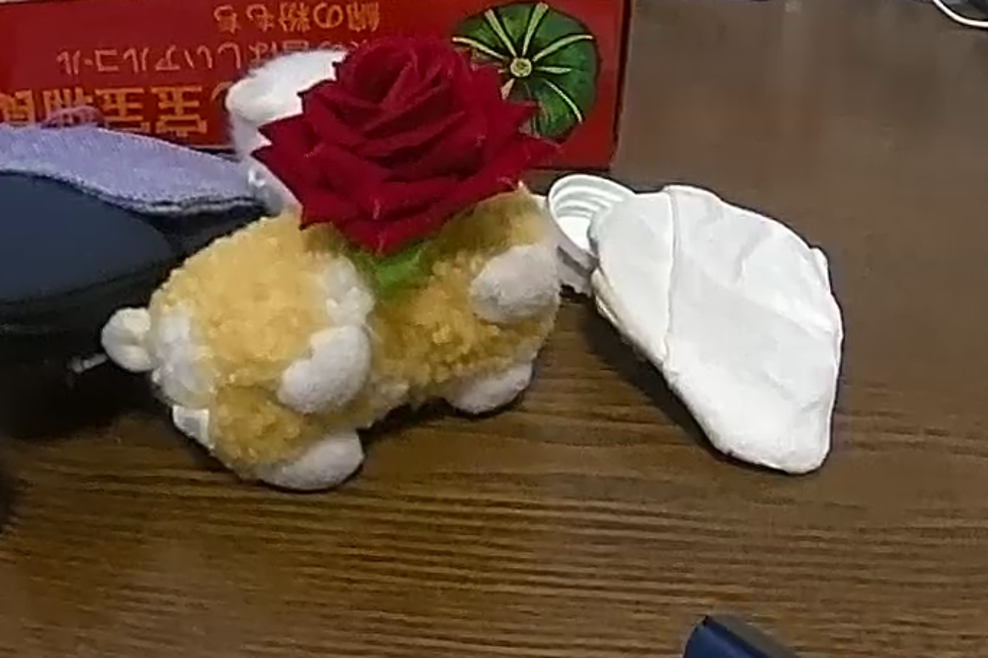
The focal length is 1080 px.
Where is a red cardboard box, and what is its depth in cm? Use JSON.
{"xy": [122, 13], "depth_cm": 36.5}
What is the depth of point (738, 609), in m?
0.21
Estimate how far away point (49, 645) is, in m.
0.21
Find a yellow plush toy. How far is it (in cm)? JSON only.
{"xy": [411, 274], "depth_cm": 23.4}
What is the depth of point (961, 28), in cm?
56.1
